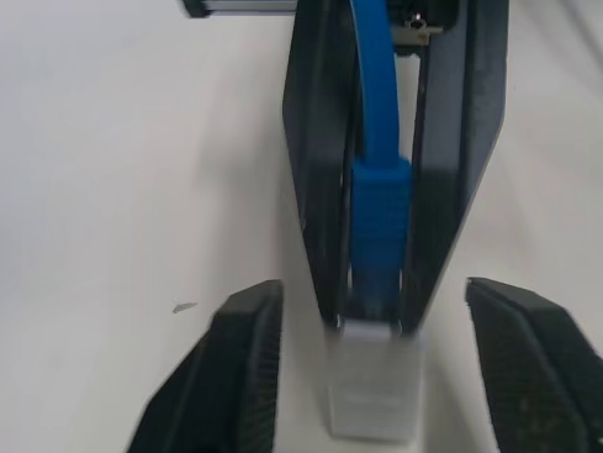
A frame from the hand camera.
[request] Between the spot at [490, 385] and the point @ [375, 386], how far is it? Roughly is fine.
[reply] 0.02 m
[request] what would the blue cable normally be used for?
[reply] It's normally used to carry data or power between devices.
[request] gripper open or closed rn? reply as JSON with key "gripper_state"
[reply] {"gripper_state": "open"}
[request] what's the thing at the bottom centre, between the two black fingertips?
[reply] It's a pale, block-shaped piece that looks like a plug.
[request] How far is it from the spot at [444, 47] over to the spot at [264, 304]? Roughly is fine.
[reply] 0.06 m
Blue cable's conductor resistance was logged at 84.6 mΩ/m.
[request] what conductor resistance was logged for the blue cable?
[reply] The blue cable's conductor resistance was logged at 84.6 mΩ/m.
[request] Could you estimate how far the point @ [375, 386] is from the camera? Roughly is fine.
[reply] 0.10 m
